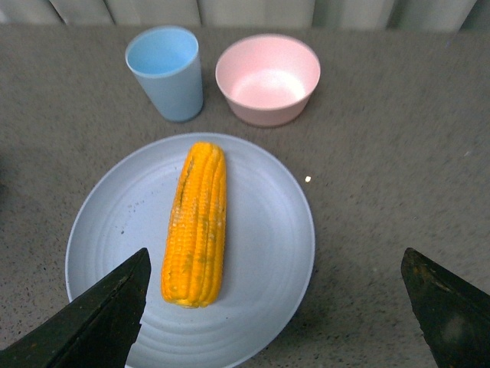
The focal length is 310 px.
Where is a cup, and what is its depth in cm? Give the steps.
Position in the image: (162, 55)
Opposite edges: (159, 27), (169, 119)
Size in pixels = sqrt((169 - 159)^2 + (119 - 27)^2) = 93 px
Actual size: about 10.0 cm
Distance = focal length * actual size / size in pixels = 310 * 10.0 / 93 = 33.3 cm
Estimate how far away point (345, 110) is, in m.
0.371
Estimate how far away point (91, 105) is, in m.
0.401
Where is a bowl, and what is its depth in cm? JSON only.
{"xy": [268, 73], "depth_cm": 39.7}
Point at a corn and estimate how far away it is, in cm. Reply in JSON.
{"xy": [193, 260], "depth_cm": 23.8}
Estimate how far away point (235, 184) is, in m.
0.318
